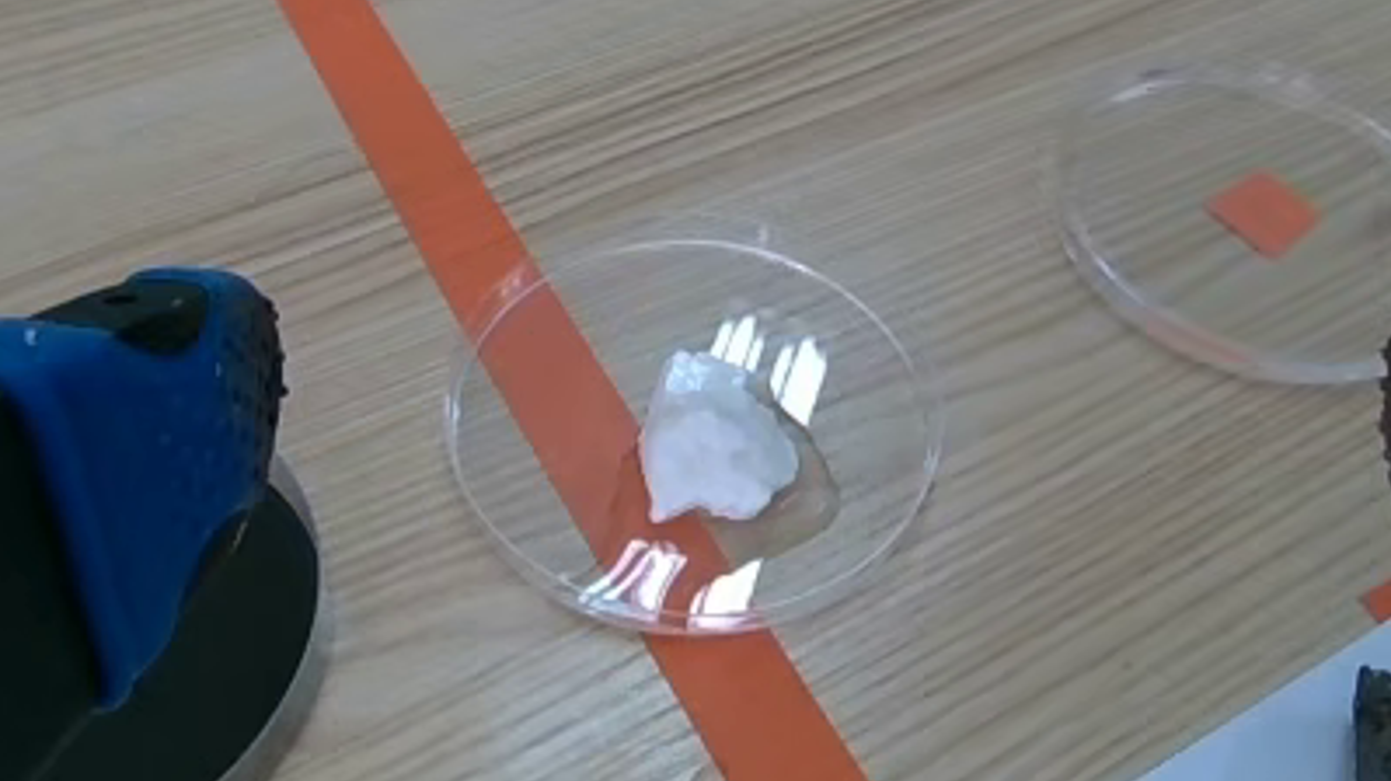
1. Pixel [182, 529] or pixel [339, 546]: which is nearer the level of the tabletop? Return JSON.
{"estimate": "pixel [339, 546]"}
